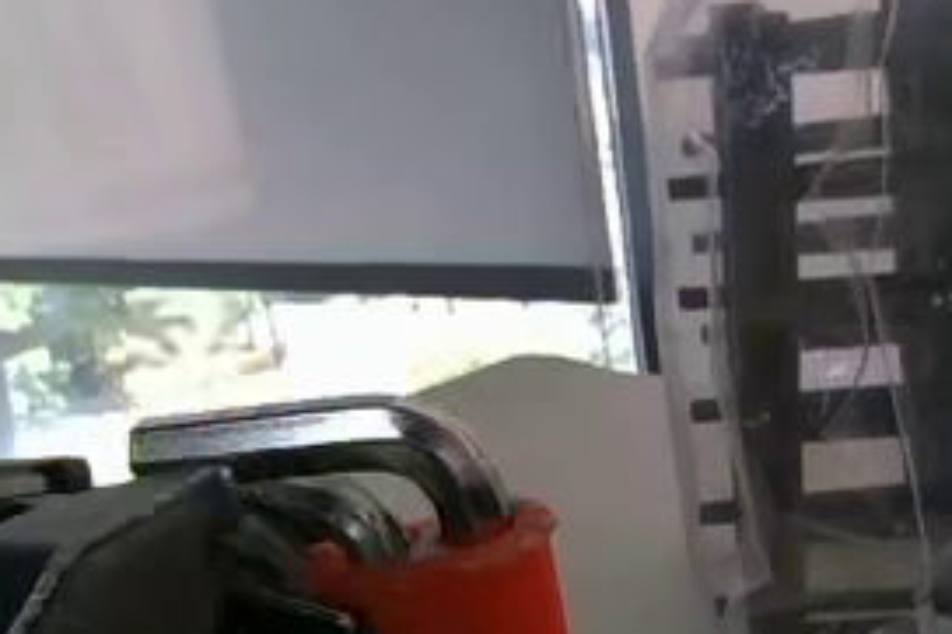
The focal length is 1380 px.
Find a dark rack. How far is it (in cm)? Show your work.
Pixel: (918, 162)
Edge pixels: (864, 12), (864, 625)
Size in pixels = 625 - 12 = 613 px
Actual size ≈ 19.0 cm
Depth = focal length · actual size / size in pixels = 1380 · 19.0 / 613 = 42.8 cm
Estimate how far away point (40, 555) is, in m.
0.076
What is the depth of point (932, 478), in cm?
43.6
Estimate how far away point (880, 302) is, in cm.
42.5
